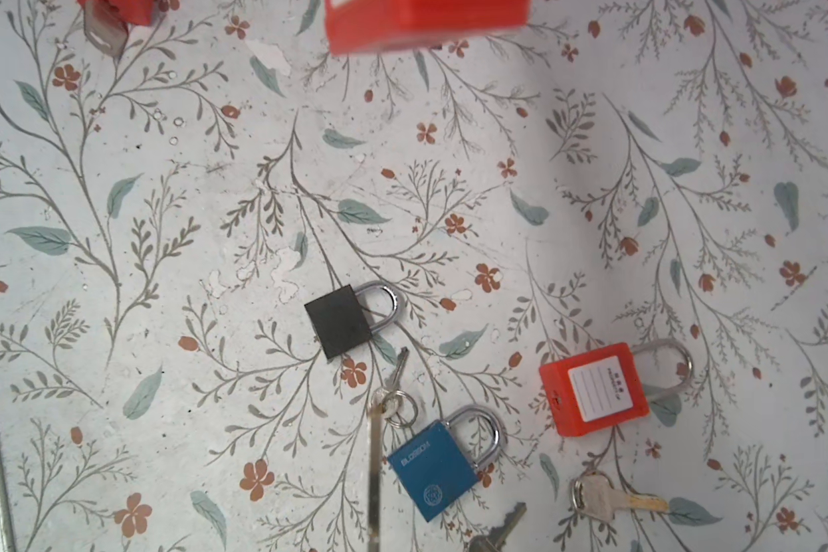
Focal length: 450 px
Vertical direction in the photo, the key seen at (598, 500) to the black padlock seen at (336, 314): up.
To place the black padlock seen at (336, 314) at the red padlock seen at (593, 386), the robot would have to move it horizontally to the right in the image.
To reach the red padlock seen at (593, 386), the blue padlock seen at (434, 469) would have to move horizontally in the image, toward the right.
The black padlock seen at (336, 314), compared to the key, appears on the left side in the image.
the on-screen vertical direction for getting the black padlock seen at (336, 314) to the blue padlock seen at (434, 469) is down
